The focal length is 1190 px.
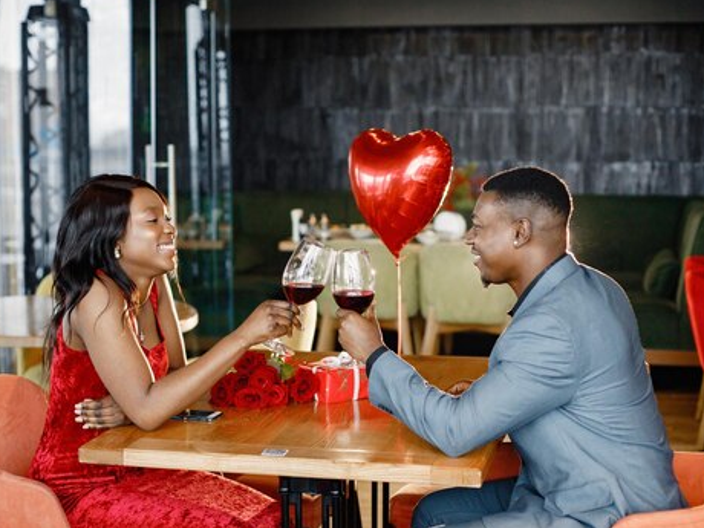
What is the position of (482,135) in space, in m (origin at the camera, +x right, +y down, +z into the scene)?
(1.05, -1.03, 9.59)

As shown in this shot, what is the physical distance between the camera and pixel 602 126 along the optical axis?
9398 millimetres

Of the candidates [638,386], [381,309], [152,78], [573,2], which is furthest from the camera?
[573,2]

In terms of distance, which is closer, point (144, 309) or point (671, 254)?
point (144, 309)

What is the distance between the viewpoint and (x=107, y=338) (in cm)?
252

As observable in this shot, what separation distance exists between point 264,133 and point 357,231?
2.47m

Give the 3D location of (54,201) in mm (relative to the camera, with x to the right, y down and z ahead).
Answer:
(-1676, -353, 6691)

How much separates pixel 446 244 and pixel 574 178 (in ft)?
8.55

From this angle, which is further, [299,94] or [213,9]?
[299,94]

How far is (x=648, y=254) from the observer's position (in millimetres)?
8608

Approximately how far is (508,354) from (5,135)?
494 centimetres

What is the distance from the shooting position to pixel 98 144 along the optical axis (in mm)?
6549

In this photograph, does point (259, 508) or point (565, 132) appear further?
point (565, 132)

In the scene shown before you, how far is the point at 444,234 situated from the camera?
7.67 m

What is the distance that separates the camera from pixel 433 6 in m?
9.65

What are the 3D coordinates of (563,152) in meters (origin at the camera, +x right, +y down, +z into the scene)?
(1.67, -0.88, 9.48)

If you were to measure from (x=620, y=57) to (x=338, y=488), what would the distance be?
294 inches

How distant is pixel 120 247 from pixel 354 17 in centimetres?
740

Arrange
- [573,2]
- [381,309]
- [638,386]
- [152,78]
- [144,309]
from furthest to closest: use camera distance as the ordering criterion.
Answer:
[573,2]
[381,309]
[152,78]
[144,309]
[638,386]

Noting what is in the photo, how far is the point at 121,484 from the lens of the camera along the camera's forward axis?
8.61ft

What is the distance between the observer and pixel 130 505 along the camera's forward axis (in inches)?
99.5

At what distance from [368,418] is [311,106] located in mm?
7600

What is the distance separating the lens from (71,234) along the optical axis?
2665 millimetres
